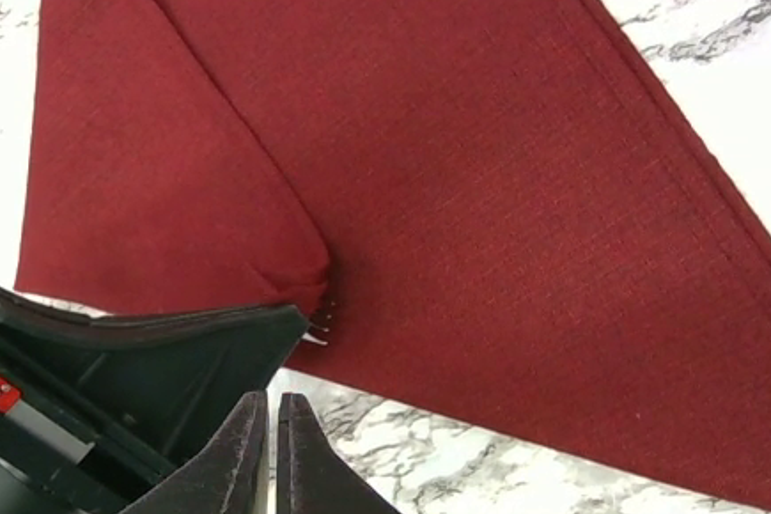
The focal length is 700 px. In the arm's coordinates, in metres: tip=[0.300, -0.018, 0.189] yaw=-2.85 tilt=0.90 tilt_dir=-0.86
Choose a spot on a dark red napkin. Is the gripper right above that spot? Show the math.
Dark red napkin: at (381, 78)
Spot straight below the gripper: (473, 335)
Error right in the picture ≈ -0.040 m
Error up in the picture ≈ 0.113 m
Picture right, in the arm's axes = (cos(yaw), sin(yaw)) = (cos(-2.85), sin(-2.85)) = (-0.958, -0.287)
Picture up, in the arm's axes = (-sin(yaw), cos(yaw)) = (0.287, -0.958)
Move = error right · picture right + error up · picture up = -0.040 · (-0.958, -0.287) + 0.113 · (0.287, -0.958) = (0.071, -0.097) m
Target = tip + move = (0.300, -0.018) + (0.071, -0.097) = (0.371, -0.115) m
Length of the move = √(0.071² + (-0.097)²) = 0.120 m
Lined up (within 0.02 m)? 0.120 ≥ 0.02, so no
